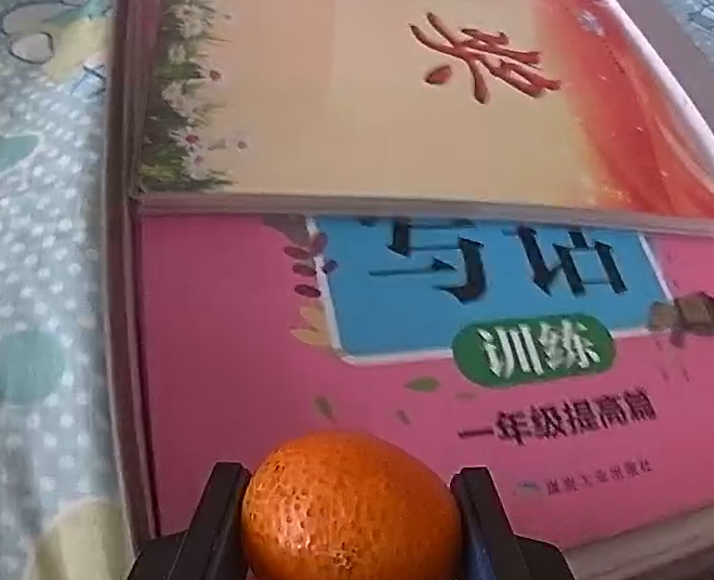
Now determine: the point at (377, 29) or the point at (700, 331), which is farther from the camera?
point at (377, 29)
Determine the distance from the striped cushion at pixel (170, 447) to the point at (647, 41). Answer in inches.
Can't see any striped cushion.
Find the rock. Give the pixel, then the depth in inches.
Not found.
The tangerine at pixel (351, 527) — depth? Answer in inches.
3.6
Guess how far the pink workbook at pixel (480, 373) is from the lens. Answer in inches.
6.8
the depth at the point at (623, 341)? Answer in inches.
7.4
